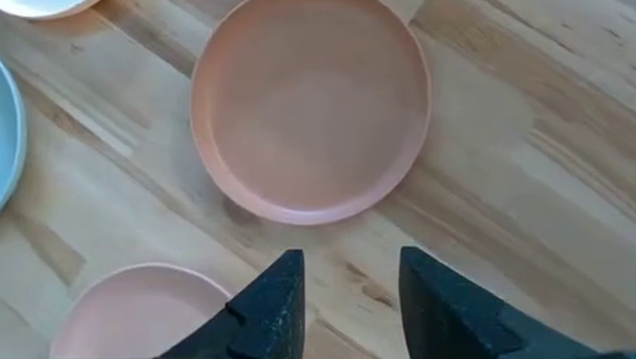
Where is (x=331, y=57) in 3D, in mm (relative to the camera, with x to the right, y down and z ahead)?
(10, -96, 363)

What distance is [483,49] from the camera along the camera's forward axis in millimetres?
343

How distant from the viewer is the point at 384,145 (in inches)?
13.87

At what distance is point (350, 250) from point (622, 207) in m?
0.196

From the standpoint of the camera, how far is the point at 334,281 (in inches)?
13.95

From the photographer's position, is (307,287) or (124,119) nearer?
(307,287)

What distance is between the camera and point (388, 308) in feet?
1.136

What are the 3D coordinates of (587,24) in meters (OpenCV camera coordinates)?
(0.195, -0.112, 0.331)

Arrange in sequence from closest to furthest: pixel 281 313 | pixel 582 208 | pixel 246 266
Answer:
pixel 281 313, pixel 582 208, pixel 246 266

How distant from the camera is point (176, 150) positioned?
0.383 meters

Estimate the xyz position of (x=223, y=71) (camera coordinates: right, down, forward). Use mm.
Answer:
(-78, -89, 377)

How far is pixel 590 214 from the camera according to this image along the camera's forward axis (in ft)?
1.064

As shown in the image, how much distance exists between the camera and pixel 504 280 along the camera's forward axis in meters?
0.332

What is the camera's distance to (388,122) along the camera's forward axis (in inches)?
13.89

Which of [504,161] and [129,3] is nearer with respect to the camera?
[504,161]

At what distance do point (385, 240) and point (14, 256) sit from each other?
33.7cm

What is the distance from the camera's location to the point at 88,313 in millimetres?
389

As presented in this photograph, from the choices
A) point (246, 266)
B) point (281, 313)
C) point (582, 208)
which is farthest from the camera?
point (246, 266)

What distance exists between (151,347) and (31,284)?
0.427ft

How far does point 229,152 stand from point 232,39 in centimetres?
9.2

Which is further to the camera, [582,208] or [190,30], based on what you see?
[190,30]

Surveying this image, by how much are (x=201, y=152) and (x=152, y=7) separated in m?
0.139

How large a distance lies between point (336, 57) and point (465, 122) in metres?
0.111
